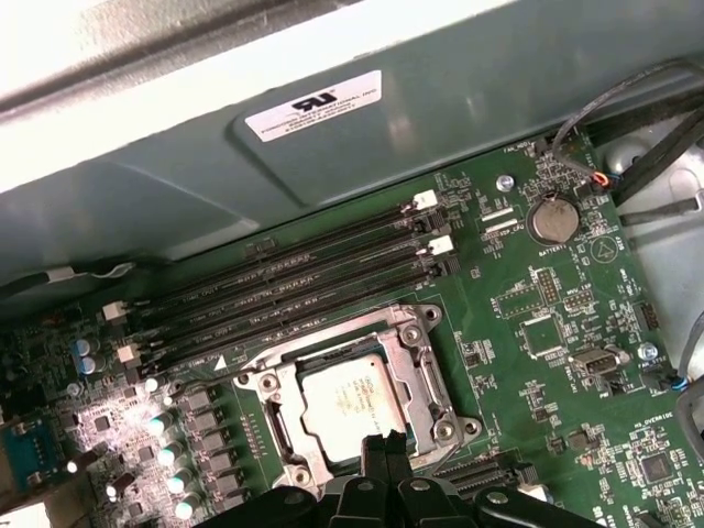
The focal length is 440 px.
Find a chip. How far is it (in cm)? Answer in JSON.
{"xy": [656, 466], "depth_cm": 19.8}
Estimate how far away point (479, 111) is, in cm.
14.1
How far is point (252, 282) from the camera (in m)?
0.207
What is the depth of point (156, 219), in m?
0.145
